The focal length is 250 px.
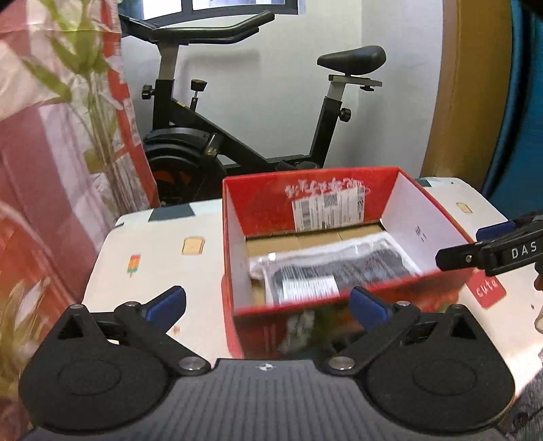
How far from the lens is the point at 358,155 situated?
118.7cm

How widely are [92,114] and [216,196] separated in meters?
0.604

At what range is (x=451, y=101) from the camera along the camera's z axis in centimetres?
50.3

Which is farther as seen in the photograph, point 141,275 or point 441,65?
point 441,65

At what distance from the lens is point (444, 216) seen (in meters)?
0.299

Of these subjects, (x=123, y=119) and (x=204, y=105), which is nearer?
(x=123, y=119)

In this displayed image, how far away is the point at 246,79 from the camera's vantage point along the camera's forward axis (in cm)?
95.9

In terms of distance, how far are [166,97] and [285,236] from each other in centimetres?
63.2

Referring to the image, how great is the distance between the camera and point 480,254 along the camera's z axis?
140 millimetres

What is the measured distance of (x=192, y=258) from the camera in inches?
16.68

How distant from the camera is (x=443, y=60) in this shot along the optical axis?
46.4cm

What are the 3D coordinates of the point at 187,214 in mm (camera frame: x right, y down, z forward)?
(-170, -30, 526)

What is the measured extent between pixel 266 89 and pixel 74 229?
0.950m

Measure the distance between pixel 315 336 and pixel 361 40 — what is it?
122.3 cm

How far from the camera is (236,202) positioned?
39.3 centimetres

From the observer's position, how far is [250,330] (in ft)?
0.719

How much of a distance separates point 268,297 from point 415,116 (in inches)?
30.73

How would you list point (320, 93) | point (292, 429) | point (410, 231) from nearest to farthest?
point (292, 429), point (410, 231), point (320, 93)

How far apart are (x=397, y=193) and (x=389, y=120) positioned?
2.093 ft

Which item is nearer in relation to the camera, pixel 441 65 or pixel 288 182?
pixel 288 182

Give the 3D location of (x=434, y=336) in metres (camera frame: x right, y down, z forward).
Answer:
(0.054, 0.035, 0.064)

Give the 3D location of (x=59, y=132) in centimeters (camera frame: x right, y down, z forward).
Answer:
(-35.3, -16.5, 29.9)

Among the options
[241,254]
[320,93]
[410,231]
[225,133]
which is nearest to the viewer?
[241,254]
